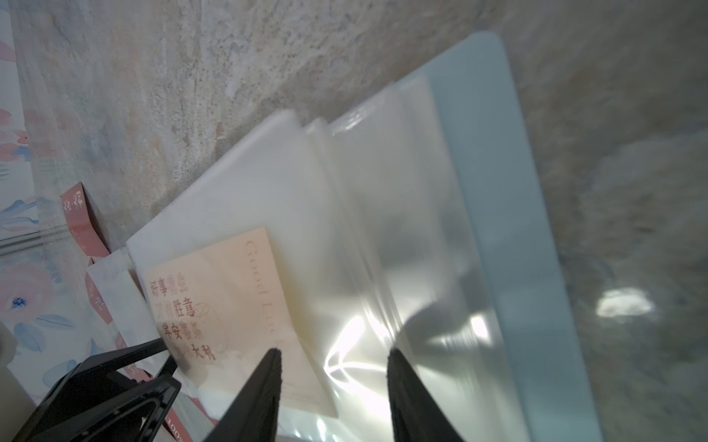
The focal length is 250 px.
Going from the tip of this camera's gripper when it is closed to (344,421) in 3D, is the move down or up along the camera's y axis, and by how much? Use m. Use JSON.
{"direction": "down", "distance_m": 0.045}

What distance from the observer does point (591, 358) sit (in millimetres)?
72

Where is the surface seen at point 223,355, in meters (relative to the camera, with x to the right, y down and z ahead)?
(-0.075, 0.082, 0.162)

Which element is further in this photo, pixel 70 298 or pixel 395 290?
pixel 70 298

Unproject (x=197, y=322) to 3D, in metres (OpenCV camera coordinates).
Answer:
(-0.094, 0.063, 0.166)

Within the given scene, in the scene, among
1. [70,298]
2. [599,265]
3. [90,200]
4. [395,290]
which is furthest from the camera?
[70,298]

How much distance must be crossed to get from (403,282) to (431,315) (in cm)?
1.4

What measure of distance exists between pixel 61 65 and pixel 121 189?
120 mm

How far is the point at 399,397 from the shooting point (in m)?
0.078

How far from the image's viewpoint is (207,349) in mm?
171

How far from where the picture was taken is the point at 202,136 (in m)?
0.143

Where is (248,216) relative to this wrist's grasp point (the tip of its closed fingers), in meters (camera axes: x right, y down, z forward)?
(-0.044, -0.053, 0.023)

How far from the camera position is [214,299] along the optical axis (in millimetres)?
149

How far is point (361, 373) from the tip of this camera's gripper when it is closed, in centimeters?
2.1

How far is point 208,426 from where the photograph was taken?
0.972 feet

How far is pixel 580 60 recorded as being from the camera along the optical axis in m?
0.057

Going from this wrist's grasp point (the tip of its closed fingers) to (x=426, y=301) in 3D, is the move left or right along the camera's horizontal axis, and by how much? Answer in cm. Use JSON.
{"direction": "right", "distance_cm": 3.0}

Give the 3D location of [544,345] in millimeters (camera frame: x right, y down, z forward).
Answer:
(64, 36, 77)

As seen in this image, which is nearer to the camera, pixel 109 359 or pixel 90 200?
pixel 109 359

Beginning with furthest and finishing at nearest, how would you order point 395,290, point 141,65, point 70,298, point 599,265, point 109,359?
point 70,298, point 109,359, point 141,65, point 395,290, point 599,265

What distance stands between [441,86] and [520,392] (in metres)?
0.097

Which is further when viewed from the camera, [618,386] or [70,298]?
[70,298]

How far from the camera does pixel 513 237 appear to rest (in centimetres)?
7.3

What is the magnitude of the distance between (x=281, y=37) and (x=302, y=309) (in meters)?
0.108

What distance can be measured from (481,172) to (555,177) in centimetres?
1.7

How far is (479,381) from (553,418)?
0.079ft

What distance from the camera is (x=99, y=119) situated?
0.217m
